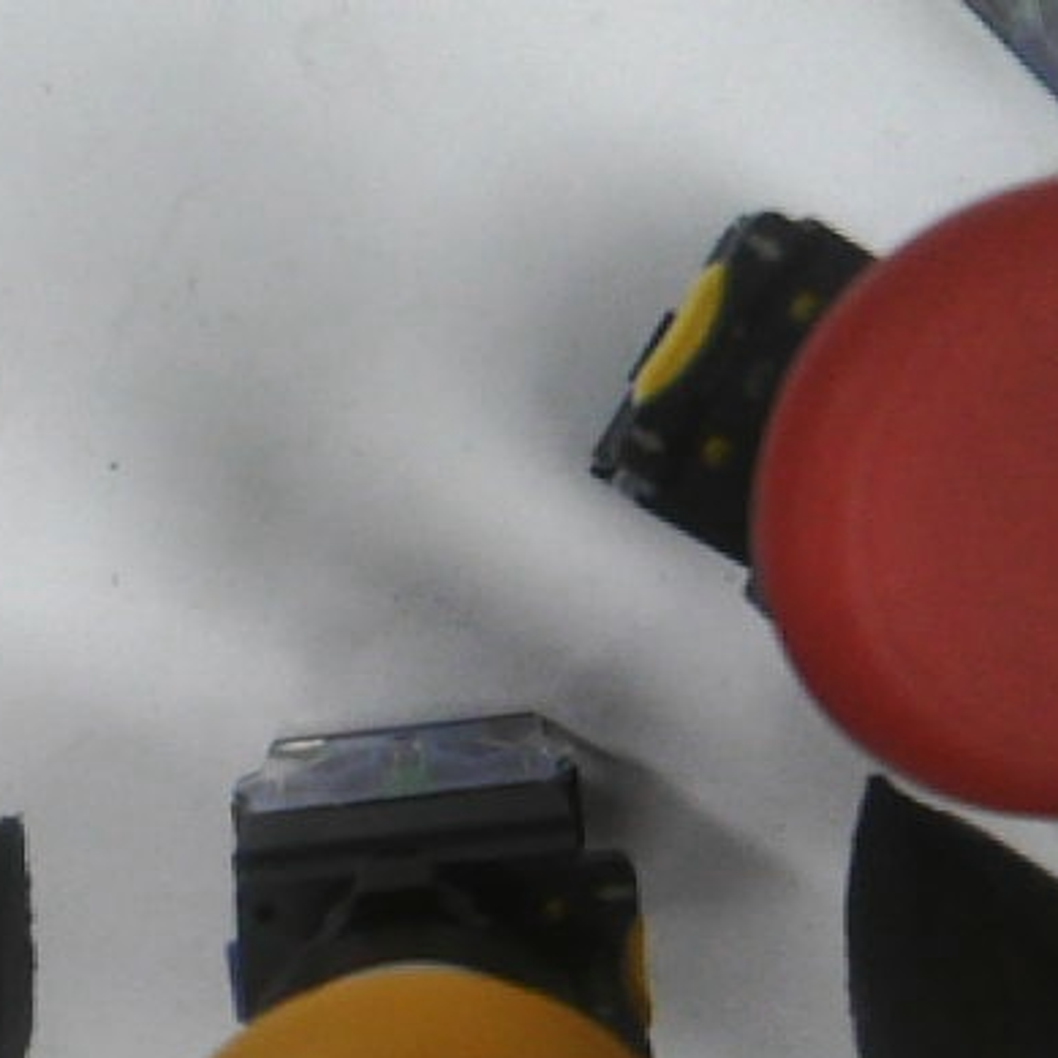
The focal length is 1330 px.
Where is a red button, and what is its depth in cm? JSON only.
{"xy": [1032, 496], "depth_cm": 7.8}
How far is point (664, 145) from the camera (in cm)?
14.7
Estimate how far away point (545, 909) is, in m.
0.122
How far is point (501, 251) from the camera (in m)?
0.149
